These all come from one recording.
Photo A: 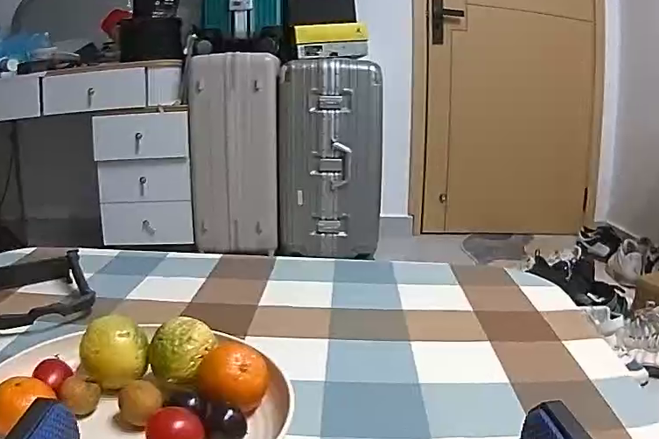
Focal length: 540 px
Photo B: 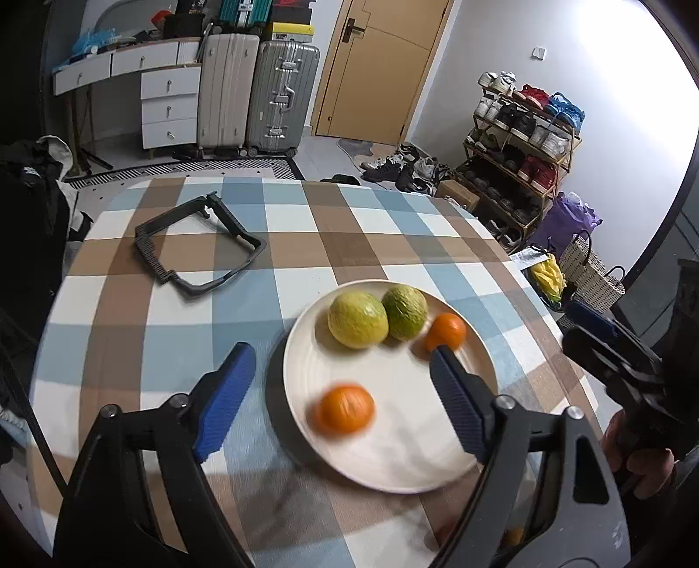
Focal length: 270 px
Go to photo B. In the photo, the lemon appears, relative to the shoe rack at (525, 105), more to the left.
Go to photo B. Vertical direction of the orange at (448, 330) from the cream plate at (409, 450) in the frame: up
